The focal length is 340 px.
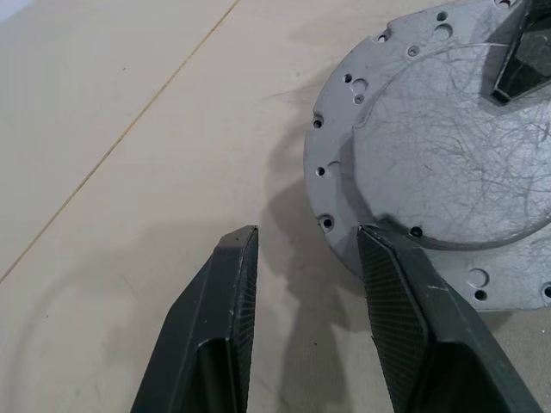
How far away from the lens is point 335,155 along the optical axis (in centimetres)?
11.1

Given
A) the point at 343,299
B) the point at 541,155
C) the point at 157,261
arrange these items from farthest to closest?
the point at 157,261 > the point at 343,299 > the point at 541,155

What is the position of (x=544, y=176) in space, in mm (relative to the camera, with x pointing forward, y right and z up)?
(83, 67, 8)

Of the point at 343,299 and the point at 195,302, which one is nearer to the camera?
the point at 195,302

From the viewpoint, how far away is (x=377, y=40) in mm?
110

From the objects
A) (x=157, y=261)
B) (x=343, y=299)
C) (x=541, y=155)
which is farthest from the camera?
(x=157, y=261)

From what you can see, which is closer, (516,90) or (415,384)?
(415,384)

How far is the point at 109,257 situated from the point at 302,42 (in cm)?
17.0

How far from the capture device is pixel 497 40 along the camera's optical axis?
9.5 cm

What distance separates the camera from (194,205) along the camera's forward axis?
17.4cm

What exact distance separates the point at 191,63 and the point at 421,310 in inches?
9.14

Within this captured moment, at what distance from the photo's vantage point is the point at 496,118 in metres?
0.09

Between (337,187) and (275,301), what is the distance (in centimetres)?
5.5

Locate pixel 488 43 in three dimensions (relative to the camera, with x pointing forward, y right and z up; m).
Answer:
(0.093, 0.059, 0.046)

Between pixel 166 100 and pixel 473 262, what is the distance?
0.21 metres

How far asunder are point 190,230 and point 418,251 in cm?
11.3

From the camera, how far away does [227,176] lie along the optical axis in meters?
0.18

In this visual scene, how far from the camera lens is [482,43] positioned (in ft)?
0.31

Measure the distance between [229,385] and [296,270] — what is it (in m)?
0.08

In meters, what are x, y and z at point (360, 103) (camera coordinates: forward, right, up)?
(0.109, 0.027, 0.034)

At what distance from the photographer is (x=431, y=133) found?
94mm

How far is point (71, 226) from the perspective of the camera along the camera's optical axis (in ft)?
0.64
